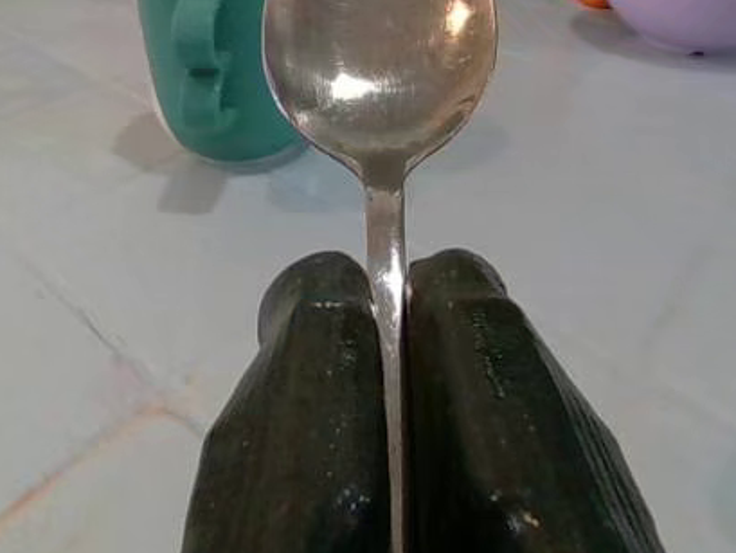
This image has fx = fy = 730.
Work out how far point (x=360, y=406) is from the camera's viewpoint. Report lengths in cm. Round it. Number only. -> 7
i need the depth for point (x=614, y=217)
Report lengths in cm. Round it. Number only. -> 30
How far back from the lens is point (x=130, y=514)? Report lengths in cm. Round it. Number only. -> 18
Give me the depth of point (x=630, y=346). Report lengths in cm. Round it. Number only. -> 24
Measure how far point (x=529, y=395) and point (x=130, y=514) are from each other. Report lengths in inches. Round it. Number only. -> 6
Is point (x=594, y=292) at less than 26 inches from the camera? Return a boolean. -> True
